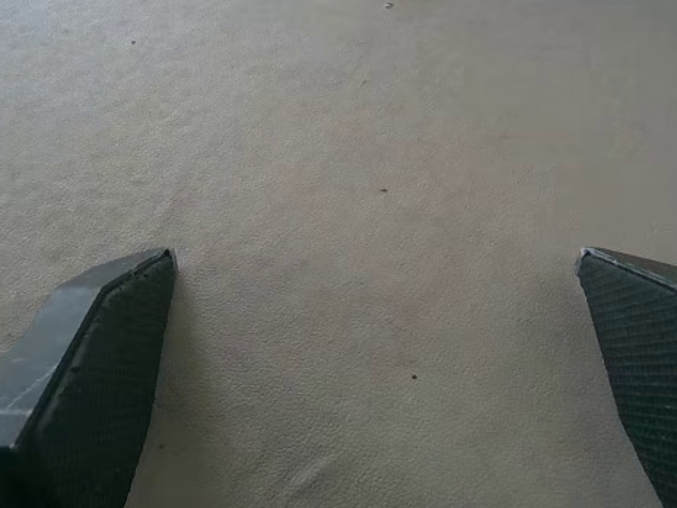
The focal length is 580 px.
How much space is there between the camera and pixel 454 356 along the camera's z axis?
9.8 cm

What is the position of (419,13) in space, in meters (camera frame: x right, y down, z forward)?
(0.021, -0.062, 0.147)

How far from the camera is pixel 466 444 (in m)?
0.090

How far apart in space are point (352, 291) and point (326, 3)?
0.084 meters

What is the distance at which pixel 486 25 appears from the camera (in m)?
0.147

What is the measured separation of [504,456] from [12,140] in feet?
0.364

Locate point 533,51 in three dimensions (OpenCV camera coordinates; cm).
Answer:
(4.9, -5.1, 14.5)

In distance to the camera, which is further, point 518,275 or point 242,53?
point 242,53

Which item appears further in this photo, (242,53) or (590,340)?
(242,53)

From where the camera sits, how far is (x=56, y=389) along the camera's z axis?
61mm

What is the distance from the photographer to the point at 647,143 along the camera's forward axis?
132 millimetres

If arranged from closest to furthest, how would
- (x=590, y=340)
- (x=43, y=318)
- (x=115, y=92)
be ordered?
1. (x=43, y=318)
2. (x=590, y=340)
3. (x=115, y=92)

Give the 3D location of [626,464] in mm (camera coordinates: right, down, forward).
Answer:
(44, 33, 90)

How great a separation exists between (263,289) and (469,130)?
59 mm

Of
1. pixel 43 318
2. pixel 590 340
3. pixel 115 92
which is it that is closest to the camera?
pixel 43 318

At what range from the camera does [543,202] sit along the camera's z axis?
117 millimetres

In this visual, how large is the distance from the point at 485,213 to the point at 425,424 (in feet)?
0.146

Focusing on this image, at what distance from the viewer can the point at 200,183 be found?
113 mm

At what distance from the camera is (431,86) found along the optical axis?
0.433 feet

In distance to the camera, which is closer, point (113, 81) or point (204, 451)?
point (204, 451)

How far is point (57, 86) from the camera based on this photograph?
125mm

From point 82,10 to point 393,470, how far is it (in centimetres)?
12.9

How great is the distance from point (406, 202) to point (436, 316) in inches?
0.99
